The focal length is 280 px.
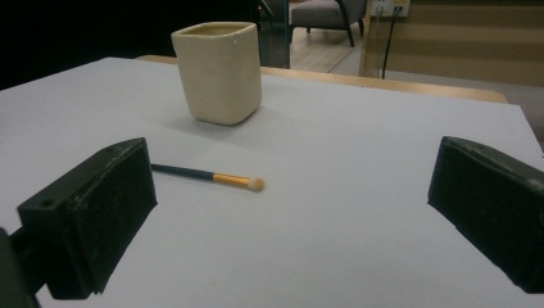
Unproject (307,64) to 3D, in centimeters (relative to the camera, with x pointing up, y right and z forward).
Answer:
(89.0, 35.7, 279.1)

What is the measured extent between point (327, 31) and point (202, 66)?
409.2cm

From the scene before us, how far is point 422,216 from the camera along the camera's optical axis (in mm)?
211

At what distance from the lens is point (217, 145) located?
31.8 centimetres

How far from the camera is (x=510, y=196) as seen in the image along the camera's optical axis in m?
0.064

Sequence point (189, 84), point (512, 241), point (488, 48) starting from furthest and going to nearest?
point (488, 48) → point (189, 84) → point (512, 241)

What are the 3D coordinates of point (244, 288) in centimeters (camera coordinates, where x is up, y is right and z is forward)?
(-8.4, -1.7, 17.4)

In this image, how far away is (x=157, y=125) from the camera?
37.0 cm

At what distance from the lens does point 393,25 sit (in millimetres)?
1385

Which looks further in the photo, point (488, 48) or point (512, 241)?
point (488, 48)

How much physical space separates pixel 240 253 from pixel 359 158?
0.152 meters

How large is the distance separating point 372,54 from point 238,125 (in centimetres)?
139.3

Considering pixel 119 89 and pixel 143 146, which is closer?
pixel 143 146

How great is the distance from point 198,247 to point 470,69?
158.5 centimetres

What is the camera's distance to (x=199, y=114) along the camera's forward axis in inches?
14.06

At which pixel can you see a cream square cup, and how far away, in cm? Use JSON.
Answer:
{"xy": [218, 72], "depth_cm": 30.7}

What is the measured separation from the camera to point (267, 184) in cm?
25.6

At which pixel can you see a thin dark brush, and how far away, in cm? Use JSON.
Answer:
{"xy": [207, 176], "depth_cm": 26.5}

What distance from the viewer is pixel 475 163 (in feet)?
0.240
